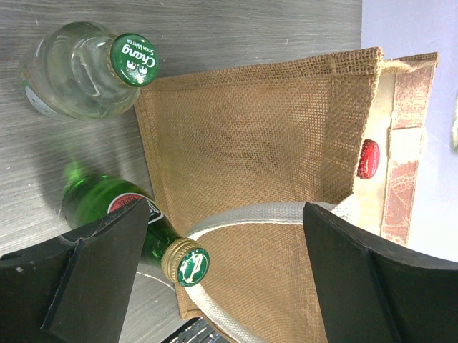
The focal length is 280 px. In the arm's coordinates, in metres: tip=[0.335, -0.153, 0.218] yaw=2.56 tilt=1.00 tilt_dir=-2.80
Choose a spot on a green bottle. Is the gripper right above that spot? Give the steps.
Green bottle: pixel (93, 196)
Spot straight below the gripper: (91, 166)
Error right in the picture: about -0.022 m
Error up in the picture: about -0.017 m
Picture right, in the arm's axes = (cos(yaw), sin(yaw)) = (cos(2.56), sin(2.56)) = (-0.836, 0.549)
Picture up, in the arm's axes = (-sin(yaw), cos(yaw)) = (-0.549, -0.836)
Move = error right * picture right + error up * picture up = -0.022 * (-0.836, 0.549) + (-0.017) * (-0.549, -0.836) = (0.028, 0.002) m
Target = tip + move = (0.335, -0.153) + (0.028, 0.002) = (0.363, -0.151) m
Distance to move = sqrt(0.028^2 + 0.002^2) = 0.028 m
Lined up (within 0.02 m)? 0.028 >= 0.02, so no
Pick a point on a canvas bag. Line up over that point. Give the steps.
Canvas bag: pixel (250, 135)
Spot straight below the gripper: (91, 166)
Error right in the picture: about 0.070 m
Error up in the picture: about 0.035 m
Picture right, in the arm's axes = (cos(yaw), sin(yaw)) = (cos(2.56), sin(2.56)) = (-0.836, 0.549)
Picture up, in the arm's axes = (-sin(yaw), cos(yaw)) = (-0.549, -0.836)
Move = error right * picture right + error up * picture up = 0.070 * (-0.836, 0.549) + 0.035 * (-0.549, -0.836) = (-0.078, 0.009) m
Target = tip + move = (0.335, -0.153) + (-0.078, 0.009) = (0.257, -0.144) m
Distance to move = sqrt((-0.078)^2 + 0.009^2) = 0.079 m
Lined up already (within 0.02 m)? 0.079 >= 0.02, so no
